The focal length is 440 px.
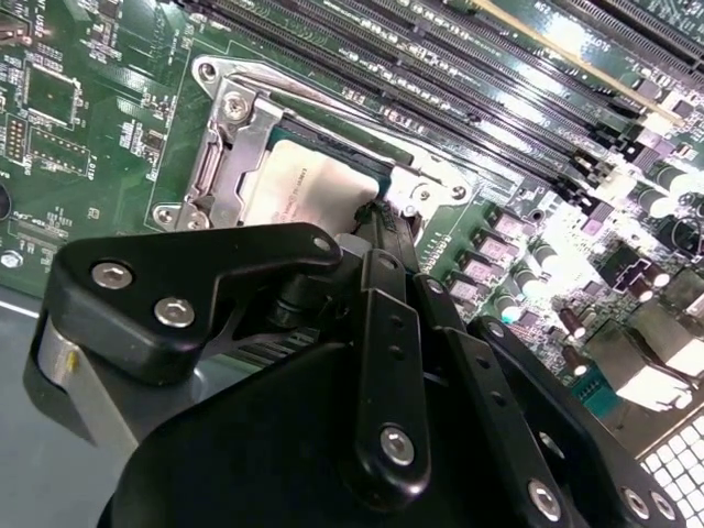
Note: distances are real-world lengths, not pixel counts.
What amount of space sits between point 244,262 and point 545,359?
6.41 inches

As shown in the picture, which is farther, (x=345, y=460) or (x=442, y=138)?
(x=442, y=138)

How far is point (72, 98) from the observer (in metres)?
0.145

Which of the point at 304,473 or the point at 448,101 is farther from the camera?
the point at 448,101

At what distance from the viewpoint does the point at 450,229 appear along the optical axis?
0.168 m

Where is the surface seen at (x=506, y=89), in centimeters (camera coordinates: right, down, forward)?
(5.0, -5.5, 14.0)

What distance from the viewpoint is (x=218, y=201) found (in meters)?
0.157

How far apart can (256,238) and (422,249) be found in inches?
3.38

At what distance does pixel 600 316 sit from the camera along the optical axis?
18.9 cm

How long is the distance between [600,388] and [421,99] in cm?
15.5

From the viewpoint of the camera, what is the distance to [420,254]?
174 mm

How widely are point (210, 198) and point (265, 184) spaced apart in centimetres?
2.2

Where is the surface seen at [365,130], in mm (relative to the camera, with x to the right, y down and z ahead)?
(5, -44, 148)

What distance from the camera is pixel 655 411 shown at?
0.589ft

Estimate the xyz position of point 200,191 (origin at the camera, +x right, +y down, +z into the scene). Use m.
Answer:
(-0.053, -0.024, 0.155)

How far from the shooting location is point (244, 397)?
70mm

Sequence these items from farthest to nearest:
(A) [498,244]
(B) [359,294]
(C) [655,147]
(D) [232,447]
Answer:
(A) [498,244] > (C) [655,147] > (B) [359,294] > (D) [232,447]

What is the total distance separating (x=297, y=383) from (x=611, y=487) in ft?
0.206

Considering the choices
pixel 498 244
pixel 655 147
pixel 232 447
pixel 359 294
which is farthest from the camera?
pixel 498 244

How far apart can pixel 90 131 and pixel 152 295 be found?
0.355 ft

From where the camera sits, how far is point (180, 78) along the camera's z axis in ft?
0.465

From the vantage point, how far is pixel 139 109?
147mm
